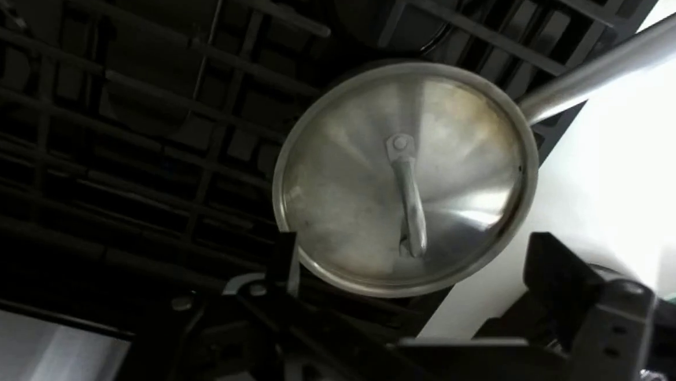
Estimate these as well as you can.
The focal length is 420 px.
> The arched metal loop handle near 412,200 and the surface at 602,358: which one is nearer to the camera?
The surface at 602,358.
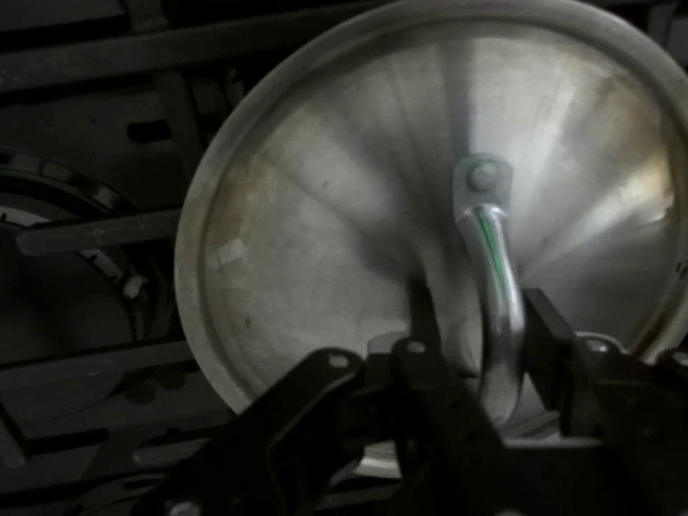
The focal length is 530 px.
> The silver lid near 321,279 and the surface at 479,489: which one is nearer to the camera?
The surface at 479,489.
